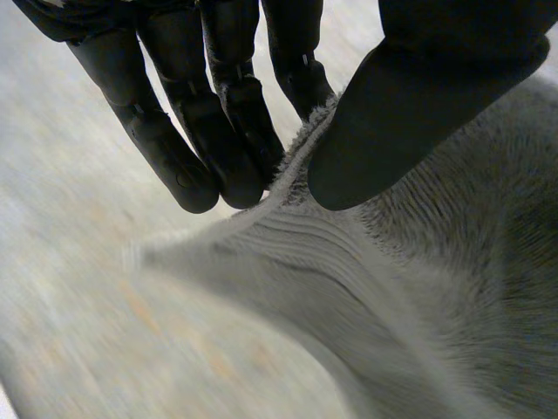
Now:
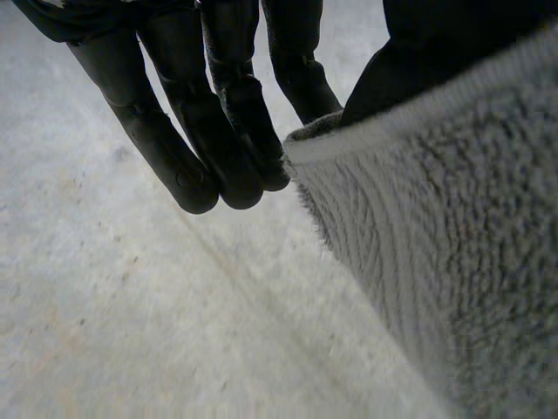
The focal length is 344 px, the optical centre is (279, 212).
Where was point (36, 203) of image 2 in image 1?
[65, 110]
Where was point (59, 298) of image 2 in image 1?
[101, 197]
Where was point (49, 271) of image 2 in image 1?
[87, 172]
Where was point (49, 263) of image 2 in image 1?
[86, 164]
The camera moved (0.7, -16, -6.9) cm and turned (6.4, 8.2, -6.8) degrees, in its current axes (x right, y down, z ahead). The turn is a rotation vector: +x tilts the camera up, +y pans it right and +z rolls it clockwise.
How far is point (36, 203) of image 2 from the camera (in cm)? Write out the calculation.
Same point in image 1: (65, 110)
Lens distortion: small
Without the rotation = (65, 110) rotated by (-6.4, -8.2, 6.8) degrees = (11, 113)
Parallax in y = 113 - 203 = -90 px
Pixels from centre = 113 - 212 = -99 px
Depth = (focal length * move down - pixels from centre * move ahead) / parallax = (344 * (-16) - (-99) * (-6.9)) / (-90) = (-5504 - 683.1) / (-90) = -6187.1 / (-90) = 68.7 cm
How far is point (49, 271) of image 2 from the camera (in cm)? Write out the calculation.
Same point in image 1: (87, 172)
Lens distortion: small
Without the rotation = (87, 172) rotated by (-6.4, -8.2, 6.8) degrees = (24, 181)
Parallax in y = 181 - 271 = -90 px
Pixels from centre = 181 - 212 = -31 px
Depth = (focal length * move down - pixels from centre * move ahead) / parallax = (344 * (-16) - (-31) * (-6.9)) / (-90) = (-5504 - 213.9) / (-90) = -5717.9 / (-90) = 63.5 cm
